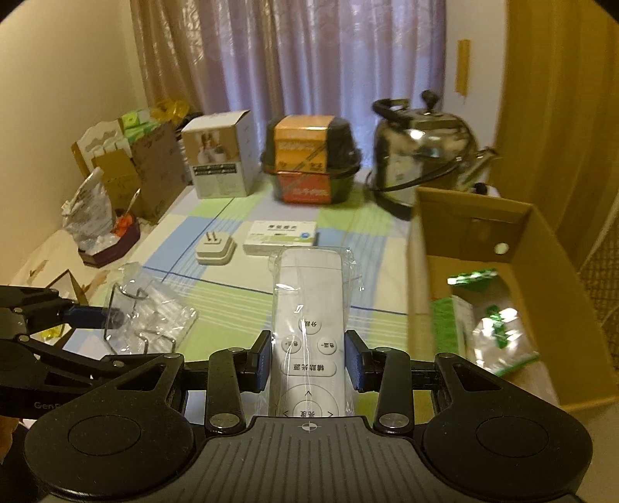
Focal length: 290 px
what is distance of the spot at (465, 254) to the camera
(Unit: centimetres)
45.1 centimetres
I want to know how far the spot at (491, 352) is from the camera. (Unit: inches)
11.3 inches
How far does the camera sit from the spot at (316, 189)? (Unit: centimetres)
57.1 centimetres
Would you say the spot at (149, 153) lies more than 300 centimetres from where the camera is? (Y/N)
N
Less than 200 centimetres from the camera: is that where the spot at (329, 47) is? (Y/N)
Y
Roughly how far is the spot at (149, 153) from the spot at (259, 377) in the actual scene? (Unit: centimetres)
135.2 centimetres
